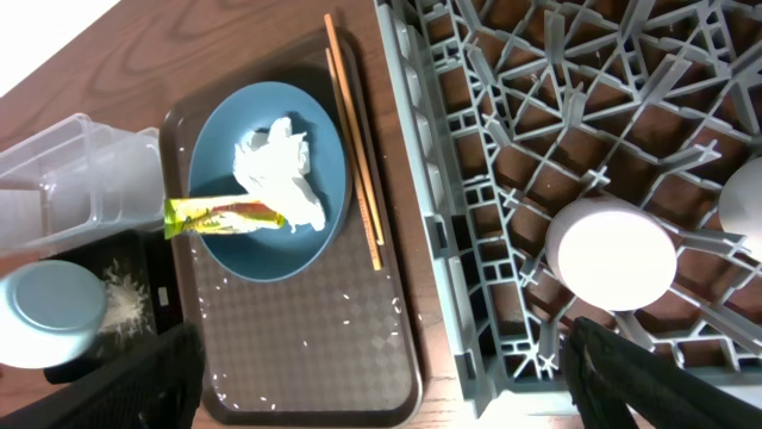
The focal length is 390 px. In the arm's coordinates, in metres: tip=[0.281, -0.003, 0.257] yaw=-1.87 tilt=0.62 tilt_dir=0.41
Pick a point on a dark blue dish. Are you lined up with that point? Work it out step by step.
Dark blue dish: pixel (268, 255)
Spot straight below the gripper: (504, 262)
Error right in the image: about -0.250 m
Error up in the image: about -0.004 m
Image right, in the arm's axes = (cos(yaw), sin(yaw)) = (cos(-1.87), sin(-1.87)) = (-0.295, -0.956)
Image up, in the arm's axes = (-sin(yaw), cos(yaw)) = (0.956, -0.295)
Move = error right * image right + error up * image up = -0.250 * (-0.295, -0.956) + (-0.004) * (0.956, -0.295) = (0.070, 0.240) m
Target = tip + move = (0.281, -0.003) + (0.070, 0.240) = (0.351, 0.237) m
Distance to move = sqrt(0.070^2 + 0.240^2) = 0.250 m
Lined up (within 0.02 m)? 0.250 >= 0.02, so no
